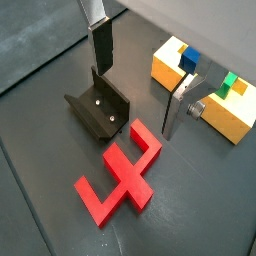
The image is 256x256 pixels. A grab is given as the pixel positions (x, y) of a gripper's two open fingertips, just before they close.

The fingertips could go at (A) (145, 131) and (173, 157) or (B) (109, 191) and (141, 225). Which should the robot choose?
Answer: B

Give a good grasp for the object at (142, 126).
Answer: [[102, 171], [122, 150]]

